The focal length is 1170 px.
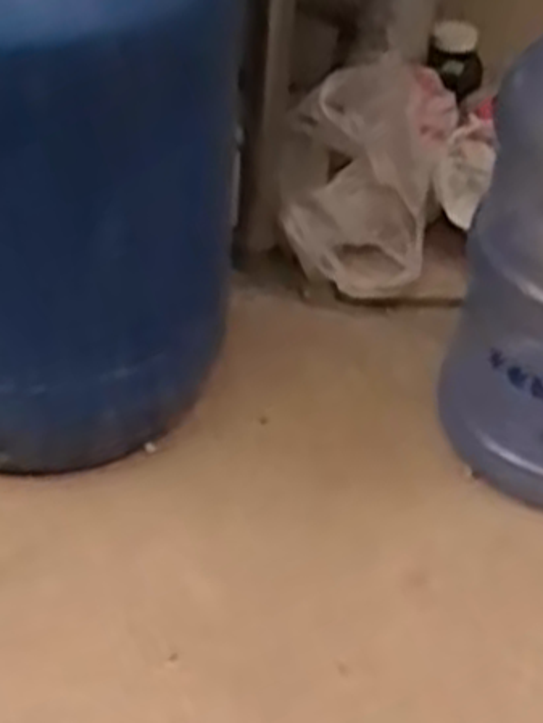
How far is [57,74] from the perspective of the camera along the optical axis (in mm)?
853

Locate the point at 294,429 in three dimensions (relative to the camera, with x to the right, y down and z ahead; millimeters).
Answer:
(21, 65, 1116)

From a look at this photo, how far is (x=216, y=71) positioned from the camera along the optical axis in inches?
37.44

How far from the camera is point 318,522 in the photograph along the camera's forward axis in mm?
1034

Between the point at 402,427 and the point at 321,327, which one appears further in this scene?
the point at 321,327

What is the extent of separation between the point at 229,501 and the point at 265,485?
0.038m

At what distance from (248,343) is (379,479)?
0.758 feet

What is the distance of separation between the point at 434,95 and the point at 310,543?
1.632 feet

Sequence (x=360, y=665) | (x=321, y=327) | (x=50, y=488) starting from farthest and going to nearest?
(x=321, y=327) > (x=50, y=488) > (x=360, y=665)

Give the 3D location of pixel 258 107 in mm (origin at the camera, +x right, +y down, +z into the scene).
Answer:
(-15, -245, 1167)

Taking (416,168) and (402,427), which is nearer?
(402,427)

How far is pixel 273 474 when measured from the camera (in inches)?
42.28

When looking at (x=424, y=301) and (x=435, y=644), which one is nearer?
(x=435, y=644)

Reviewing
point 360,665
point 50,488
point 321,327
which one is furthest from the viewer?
point 321,327

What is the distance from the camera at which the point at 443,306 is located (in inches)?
49.45

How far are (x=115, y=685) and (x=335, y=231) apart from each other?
0.559 metres

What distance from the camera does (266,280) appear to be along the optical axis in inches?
50.94

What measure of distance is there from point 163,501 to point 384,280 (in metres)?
0.366

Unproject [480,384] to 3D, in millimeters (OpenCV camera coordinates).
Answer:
(175, 21, 1018)

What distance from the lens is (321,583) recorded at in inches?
38.66

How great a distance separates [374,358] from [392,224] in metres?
0.161

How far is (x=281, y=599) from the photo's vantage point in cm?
96.5

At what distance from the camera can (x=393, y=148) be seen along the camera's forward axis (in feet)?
4.125
